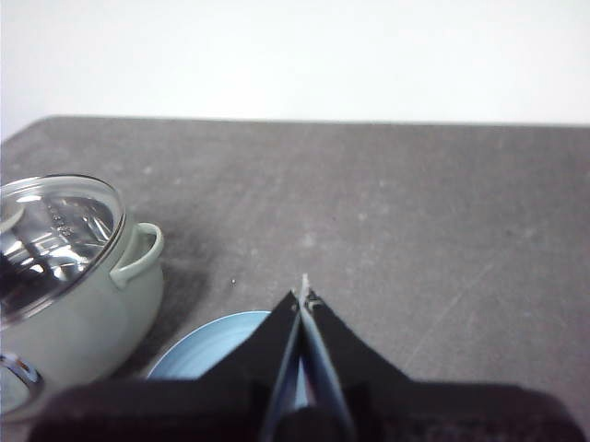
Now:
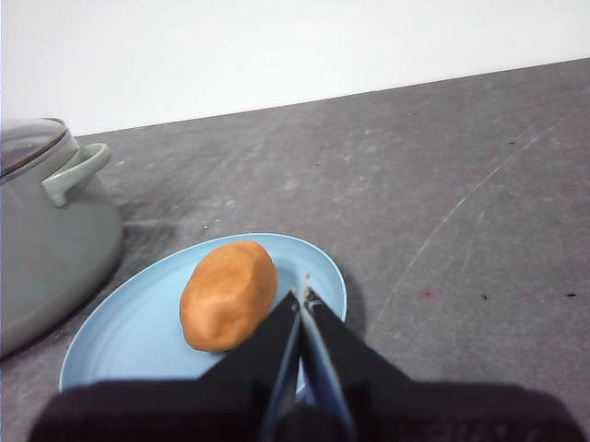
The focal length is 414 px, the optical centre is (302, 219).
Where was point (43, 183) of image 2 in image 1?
[111, 273]
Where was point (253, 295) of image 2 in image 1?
hidden
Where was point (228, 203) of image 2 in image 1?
[252, 251]
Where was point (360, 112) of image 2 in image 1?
[378, 153]
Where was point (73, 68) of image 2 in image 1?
[99, 54]
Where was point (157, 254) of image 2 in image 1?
[191, 304]
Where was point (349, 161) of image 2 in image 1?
[364, 221]
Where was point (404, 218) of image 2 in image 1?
[406, 309]
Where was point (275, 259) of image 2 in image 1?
hidden
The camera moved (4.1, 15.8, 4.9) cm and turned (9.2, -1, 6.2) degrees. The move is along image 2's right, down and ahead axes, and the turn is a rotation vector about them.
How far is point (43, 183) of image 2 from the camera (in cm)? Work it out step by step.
In image 1: (111, 273)
Lens distortion: small
Without the rotation = (111, 273) rotated by (-9.2, 1, -6.2) degrees = (123, 363)
Disparity in y = 363 - 183 = 180 px
Pixels from centre = 363 - 219 = 144 px
Depth = (focal length * move down - pixels from centre * move ahead) / disparity = (414 * 15.8 - 144 * 4.9) / 180 = (6541.2 - 705.6) / 180 = 5835.6 / 180 = 32.4 cm
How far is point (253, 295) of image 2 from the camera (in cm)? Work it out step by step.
In image 1: hidden, so can't triangulate
Depth by eye ≈ 27.5 cm
